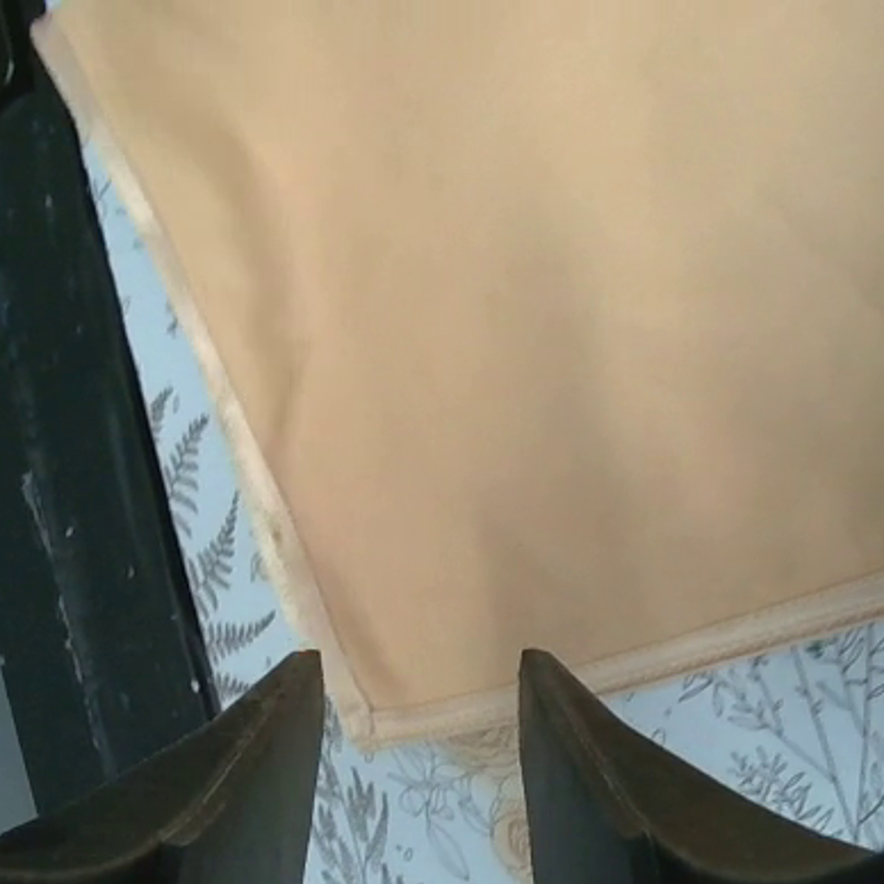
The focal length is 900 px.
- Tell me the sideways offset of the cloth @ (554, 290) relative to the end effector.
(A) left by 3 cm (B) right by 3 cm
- (B)
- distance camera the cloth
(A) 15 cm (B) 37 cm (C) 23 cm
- (C)
